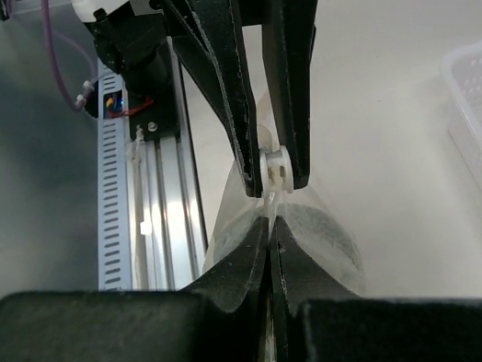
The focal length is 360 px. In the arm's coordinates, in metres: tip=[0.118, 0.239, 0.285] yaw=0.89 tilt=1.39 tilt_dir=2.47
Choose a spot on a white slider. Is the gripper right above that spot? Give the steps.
White slider: at (277, 170)
Where the gripper would land: (269, 223)
Gap right in the image: about 0.004 m
Gap up in the image: about 0.005 m
Image right, in the arm's axes = (cos(yaw), sin(yaw)) = (cos(0.89), sin(0.89)) = (0.629, 0.777)
Image up, in the arm's axes = (-sin(yaw), cos(yaw)) = (-0.777, 0.629)
Move = gap right * image right + gap up * image up = 0.004 * (0.629, 0.777) + 0.005 * (-0.777, 0.629) = (-0.001, 0.006) m
Target = tip + move = (0.118, 0.239) + (-0.001, 0.006) = (0.117, 0.245) m
Length of the move = sqrt((-0.001)^2 + 0.006^2) = 0.006 m
Lined up (within 0.02 m)? 0.006 < 0.02, so yes
